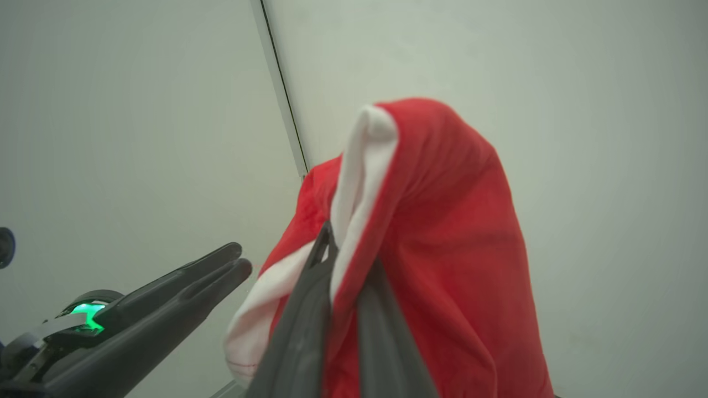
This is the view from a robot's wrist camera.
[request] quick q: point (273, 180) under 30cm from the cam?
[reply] No.
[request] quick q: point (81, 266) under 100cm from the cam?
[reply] Yes.
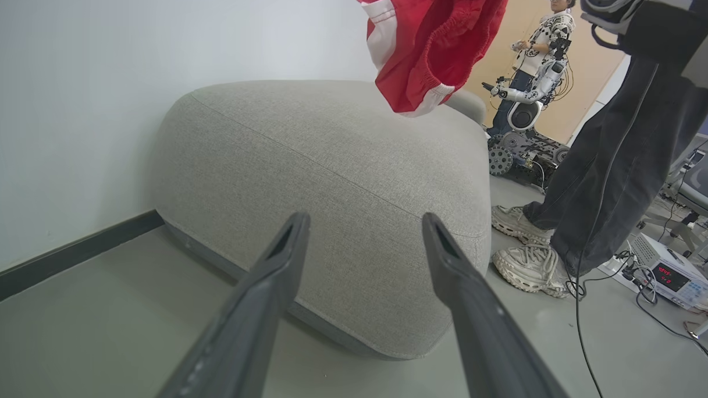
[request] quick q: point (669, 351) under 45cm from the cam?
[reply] No.
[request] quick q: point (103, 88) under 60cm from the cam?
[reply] Yes.
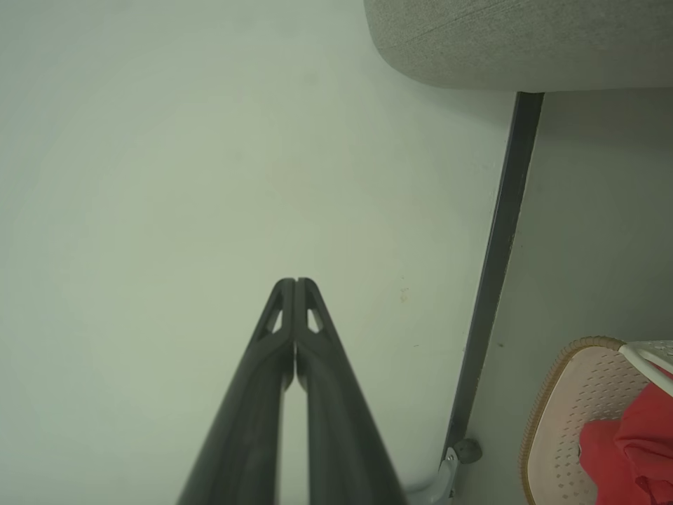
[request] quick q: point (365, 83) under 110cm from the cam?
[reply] Yes.
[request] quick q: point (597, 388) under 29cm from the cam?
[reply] No.
